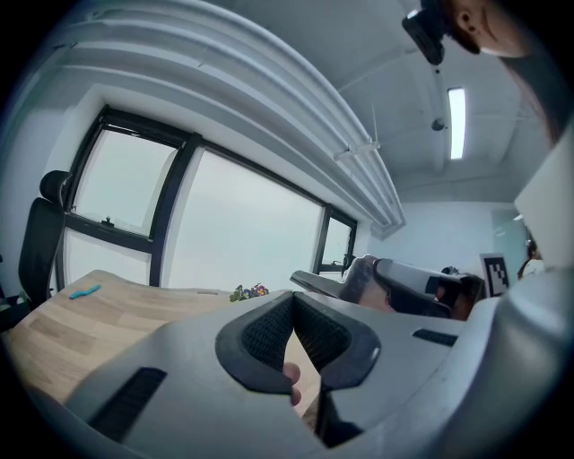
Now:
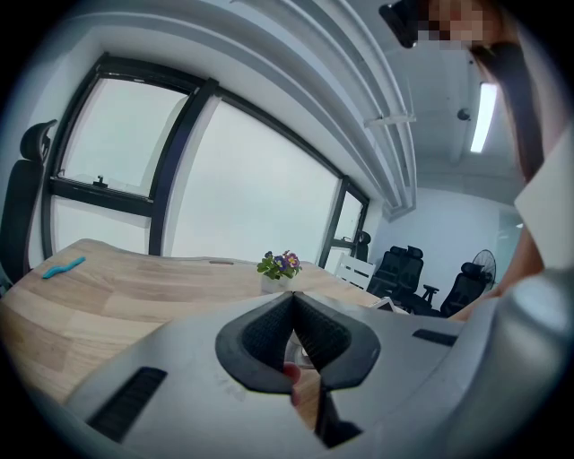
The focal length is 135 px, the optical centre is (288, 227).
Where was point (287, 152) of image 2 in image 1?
[268, 190]
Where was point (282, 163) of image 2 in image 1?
[264, 201]
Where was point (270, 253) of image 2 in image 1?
[241, 286]
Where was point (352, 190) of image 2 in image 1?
[336, 216]
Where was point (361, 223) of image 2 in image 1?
[352, 245]
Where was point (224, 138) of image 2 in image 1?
[211, 184]
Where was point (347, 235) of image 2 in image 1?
[337, 259]
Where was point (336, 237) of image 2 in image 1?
[325, 262]
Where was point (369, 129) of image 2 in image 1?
[341, 161]
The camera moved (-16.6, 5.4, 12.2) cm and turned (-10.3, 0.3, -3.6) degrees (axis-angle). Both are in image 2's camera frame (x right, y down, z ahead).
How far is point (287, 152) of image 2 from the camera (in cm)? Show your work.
Match in image 1: (268, 190)
Lens distortion: too large to triangulate
Depth by eye ≈ 112.0 cm
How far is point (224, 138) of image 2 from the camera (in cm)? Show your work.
Match in image 1: (211, 184)
Lens distortion: too large to triangulate
Depth by eye ≈ 79.6 cm
